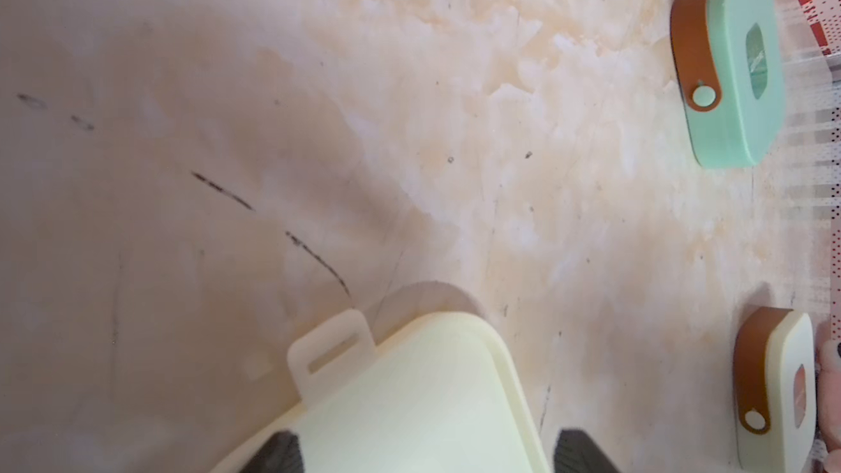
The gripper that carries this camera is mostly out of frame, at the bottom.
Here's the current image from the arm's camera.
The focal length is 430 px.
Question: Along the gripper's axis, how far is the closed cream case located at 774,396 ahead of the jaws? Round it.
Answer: 14 cm or so.

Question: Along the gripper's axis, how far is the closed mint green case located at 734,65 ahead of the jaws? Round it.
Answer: 18 cm or so.

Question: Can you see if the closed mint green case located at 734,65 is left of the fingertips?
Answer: No

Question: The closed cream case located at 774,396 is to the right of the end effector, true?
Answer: Yes

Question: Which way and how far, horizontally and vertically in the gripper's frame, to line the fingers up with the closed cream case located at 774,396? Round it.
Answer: The sideways and vertical offset from the gripper's axis to the closed cream case located at 774,396 is 24 cm to the right and 15 cm down.

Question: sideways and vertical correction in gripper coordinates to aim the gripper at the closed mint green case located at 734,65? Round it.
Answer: It's 17 cm to the right and 5 cm up in the gripper's frame.

